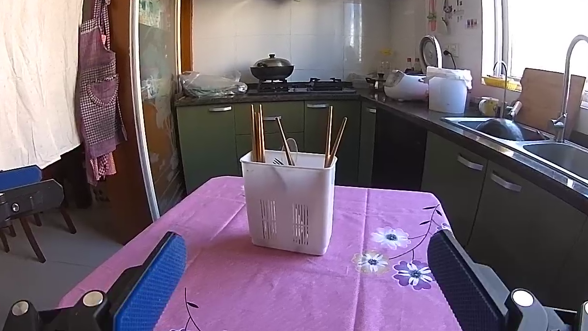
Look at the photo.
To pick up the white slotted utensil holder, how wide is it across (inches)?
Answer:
5.5 in.
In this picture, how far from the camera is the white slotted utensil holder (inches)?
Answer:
18.0 in.
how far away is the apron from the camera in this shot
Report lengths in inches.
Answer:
47.5 in.
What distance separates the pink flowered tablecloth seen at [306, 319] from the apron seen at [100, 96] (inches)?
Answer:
55.7 in.
